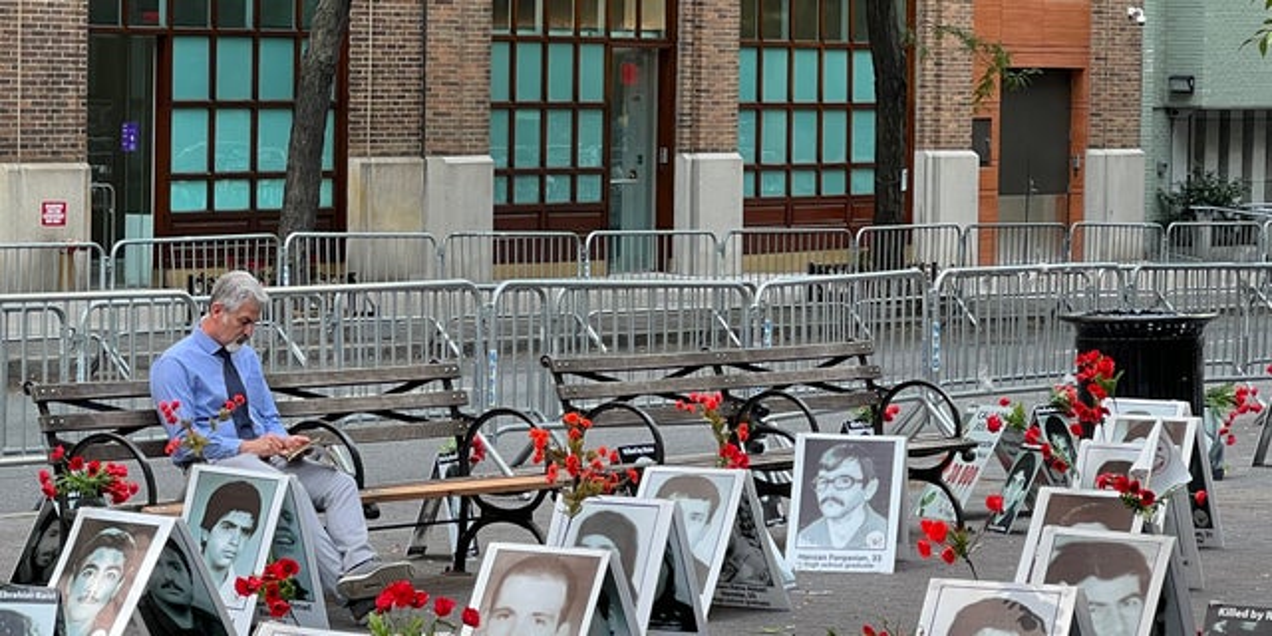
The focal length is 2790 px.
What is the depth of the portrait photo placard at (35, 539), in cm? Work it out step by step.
Opposite edges: (45, 504), (44, 584)
Physical size: about 31.4 cm
Size in pixels = sqrt((45 - 44)^2 + (584 - 504)^2) = 80 px
Distance from the camera = focal length * physical size / size in pixels = 2790 * 31.4 / 80 = 1095.1 cm
